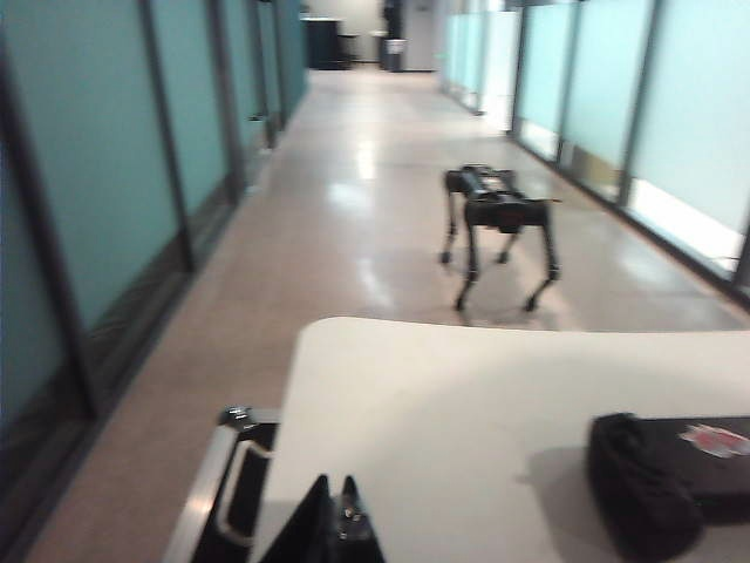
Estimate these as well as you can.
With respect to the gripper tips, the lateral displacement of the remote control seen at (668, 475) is 19.9 cm right.
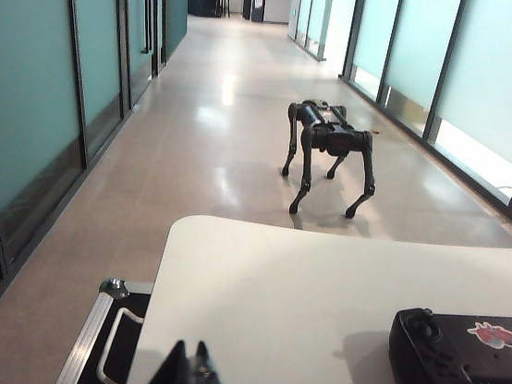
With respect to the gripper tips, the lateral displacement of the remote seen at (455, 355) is 20.3 cm right.
